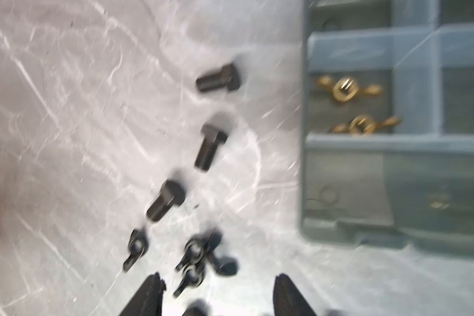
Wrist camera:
**Direction in the image for moving the black screw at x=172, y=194 to the black bolt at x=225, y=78? Answer up or down.**
Up.

**Which side of the black screw are the gripper jaws on in the image, right or left?**
Right.

**Quick check: is the hand left or right of the black bolt in the frame?**
Left.

